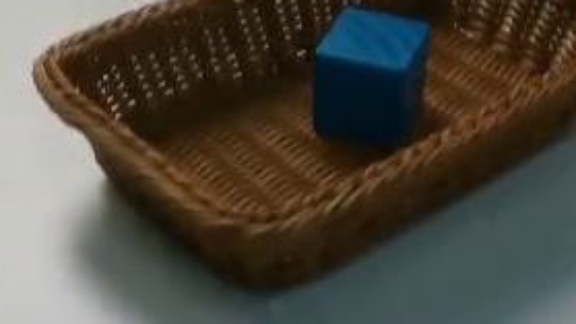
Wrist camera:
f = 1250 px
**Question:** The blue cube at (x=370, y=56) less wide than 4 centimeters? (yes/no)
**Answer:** No

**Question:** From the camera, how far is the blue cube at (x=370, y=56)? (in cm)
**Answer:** It's 64.5 centimeters away.

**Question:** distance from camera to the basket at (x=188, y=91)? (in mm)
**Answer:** Around 698 millimeters.

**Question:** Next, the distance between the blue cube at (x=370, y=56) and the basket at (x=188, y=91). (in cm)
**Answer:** Approximately 11.3 centimeters.

